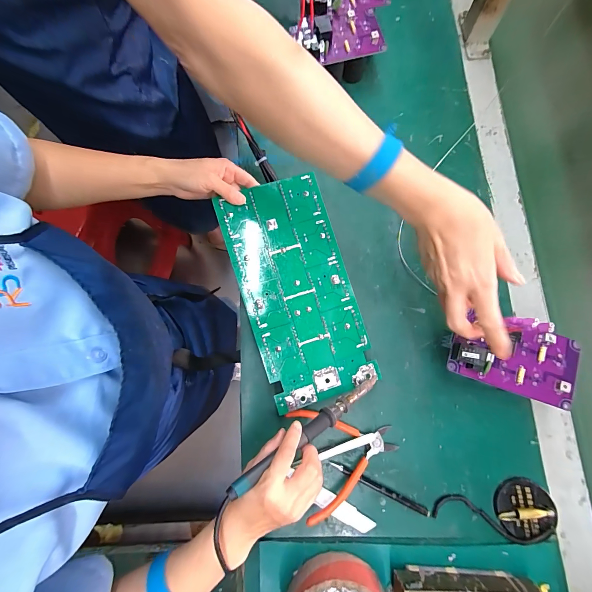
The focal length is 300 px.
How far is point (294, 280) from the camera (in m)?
0.385
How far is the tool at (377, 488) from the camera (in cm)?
38.9
